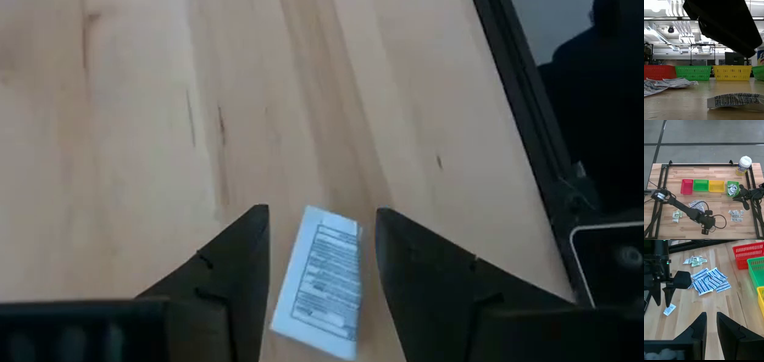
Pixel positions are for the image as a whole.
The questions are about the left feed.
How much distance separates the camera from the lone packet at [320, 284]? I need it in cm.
15.3 cm.
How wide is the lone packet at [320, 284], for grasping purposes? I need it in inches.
1.2 in.
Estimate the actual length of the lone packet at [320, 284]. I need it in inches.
2.0 in.
